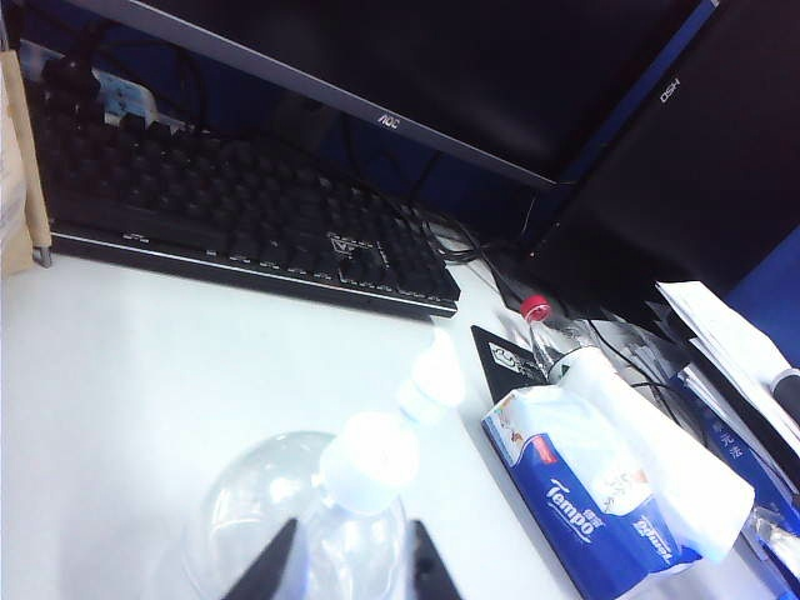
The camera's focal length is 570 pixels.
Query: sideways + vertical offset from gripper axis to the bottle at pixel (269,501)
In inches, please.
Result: 1.7 inches to the left; 3.3 inches down
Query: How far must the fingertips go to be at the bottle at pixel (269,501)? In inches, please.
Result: 4.9 inches
